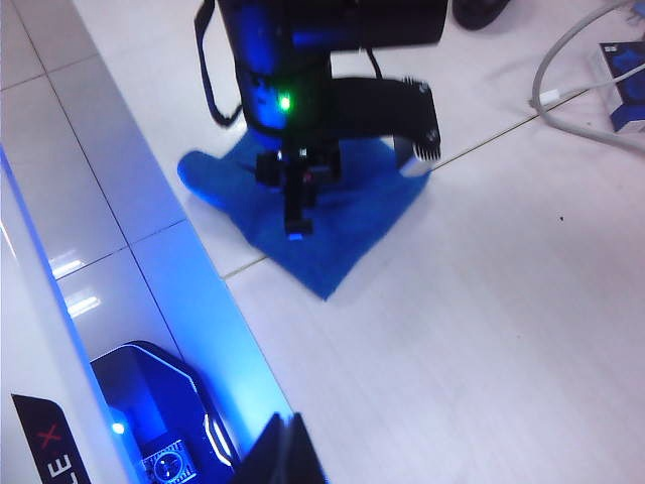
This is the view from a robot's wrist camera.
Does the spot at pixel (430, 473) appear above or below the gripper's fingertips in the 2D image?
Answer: below
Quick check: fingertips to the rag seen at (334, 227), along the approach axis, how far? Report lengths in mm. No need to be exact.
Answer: 273 mm
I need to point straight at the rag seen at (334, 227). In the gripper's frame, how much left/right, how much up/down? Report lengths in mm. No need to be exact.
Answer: right by 8 mm / down by 110 mm
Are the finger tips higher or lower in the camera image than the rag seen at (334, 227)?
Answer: lower
